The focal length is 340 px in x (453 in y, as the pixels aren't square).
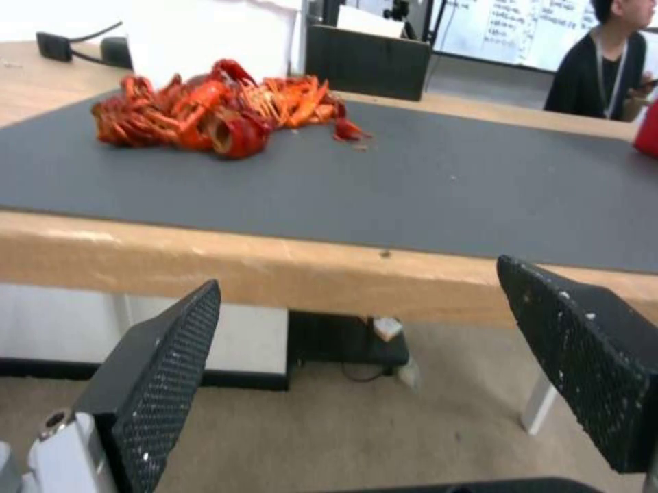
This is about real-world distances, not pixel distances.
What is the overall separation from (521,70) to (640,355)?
326.2cm

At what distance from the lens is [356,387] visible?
114.5cm

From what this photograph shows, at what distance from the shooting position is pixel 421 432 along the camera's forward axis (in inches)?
41.16

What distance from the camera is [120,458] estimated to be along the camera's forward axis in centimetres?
6.5

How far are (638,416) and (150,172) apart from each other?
0.787ft

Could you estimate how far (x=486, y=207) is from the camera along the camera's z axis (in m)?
0.24

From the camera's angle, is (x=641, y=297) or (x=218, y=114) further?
(x=218, y=114)

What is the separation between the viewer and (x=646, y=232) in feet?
0.80

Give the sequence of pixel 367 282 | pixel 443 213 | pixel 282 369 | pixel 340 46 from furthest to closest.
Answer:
pixel 282 369 > pixel 340 46 > pixel 443 213 > pixel 367 282

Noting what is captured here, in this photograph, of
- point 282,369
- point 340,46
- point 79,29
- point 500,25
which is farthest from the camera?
point 500,25

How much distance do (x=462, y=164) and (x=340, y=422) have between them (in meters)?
0.86

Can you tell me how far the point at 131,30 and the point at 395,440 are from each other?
99.4cm

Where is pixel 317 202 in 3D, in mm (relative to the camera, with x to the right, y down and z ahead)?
(-7, -23, 214)

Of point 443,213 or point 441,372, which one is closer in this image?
point 443,213

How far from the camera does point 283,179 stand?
0.24 meters

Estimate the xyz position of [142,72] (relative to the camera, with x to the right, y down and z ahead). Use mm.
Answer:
(-214, -152, 379)

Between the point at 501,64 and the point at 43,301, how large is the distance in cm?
297.5

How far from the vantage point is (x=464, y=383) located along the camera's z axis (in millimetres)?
1217

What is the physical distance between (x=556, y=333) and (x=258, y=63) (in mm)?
369

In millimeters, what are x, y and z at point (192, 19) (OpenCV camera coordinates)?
(-139, -176, 335)

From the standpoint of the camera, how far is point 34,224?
157mm

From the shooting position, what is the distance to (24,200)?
0.17 meters

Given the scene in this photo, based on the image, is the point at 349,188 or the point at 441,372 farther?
the point at 441,372
